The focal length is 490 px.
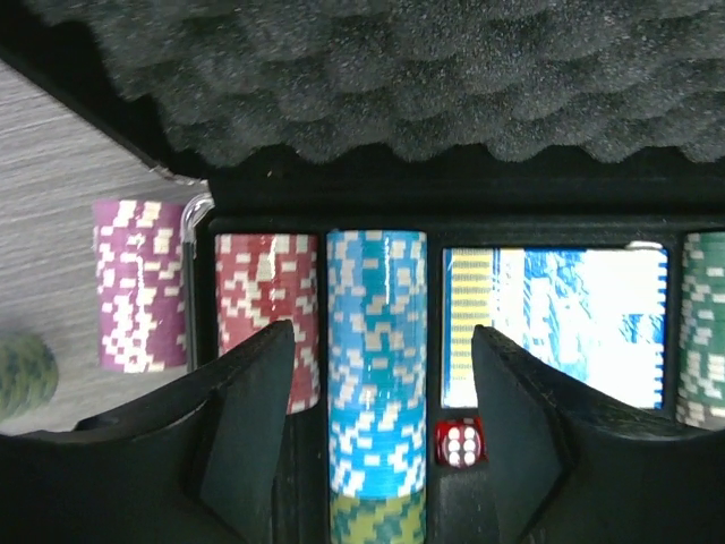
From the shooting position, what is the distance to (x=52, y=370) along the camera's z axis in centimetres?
23.6

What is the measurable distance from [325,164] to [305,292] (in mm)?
49

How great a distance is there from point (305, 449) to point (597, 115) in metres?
0.179

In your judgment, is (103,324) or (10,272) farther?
(10,272)

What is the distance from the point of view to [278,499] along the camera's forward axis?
227 millimetres

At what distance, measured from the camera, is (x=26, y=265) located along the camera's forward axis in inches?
9.37

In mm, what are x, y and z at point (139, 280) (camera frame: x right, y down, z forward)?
(-86, 3, 194)

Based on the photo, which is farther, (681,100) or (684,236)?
(684,236)

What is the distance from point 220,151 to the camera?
0.177 m

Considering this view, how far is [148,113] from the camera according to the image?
0.153 meters

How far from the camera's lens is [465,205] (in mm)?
183

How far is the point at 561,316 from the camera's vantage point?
19.4 centimetres

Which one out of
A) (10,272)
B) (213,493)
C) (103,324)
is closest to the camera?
(213,493)

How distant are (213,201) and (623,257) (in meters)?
0.164

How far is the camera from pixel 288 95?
145mm

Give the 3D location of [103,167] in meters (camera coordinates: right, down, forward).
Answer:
(-0.119, -0.049, 0.232)

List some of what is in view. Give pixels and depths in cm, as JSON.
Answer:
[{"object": "red die", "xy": [461, 442], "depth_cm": 20.0}]

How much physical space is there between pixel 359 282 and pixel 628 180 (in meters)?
0.107
